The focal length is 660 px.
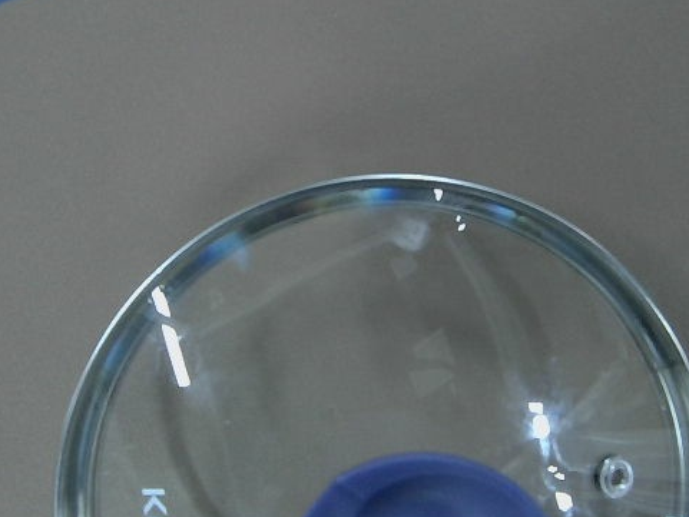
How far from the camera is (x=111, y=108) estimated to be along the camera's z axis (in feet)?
0.68

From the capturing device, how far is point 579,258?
0.19 metres

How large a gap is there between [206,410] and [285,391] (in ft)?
0.08

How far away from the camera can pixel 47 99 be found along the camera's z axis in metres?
0.21

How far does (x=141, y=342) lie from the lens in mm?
196

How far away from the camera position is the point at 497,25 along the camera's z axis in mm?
206

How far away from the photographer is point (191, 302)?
0.647 feet

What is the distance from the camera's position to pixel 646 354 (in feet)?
0.64

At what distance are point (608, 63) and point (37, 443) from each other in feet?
0.71

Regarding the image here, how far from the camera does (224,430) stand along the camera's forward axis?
7.90 inches

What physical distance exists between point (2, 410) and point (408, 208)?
14.2 cm

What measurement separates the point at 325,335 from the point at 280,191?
48 mm

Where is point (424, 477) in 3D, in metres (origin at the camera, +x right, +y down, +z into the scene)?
(0.016, 0.044, 0.134)

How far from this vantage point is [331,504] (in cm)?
13.4

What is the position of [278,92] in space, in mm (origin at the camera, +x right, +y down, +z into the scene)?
(-21, -52, 206)

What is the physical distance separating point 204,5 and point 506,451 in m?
0.16

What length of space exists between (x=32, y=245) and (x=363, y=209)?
10.4 centimetres

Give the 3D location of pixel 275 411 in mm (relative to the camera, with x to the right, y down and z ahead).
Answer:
(-20, 46, 201)
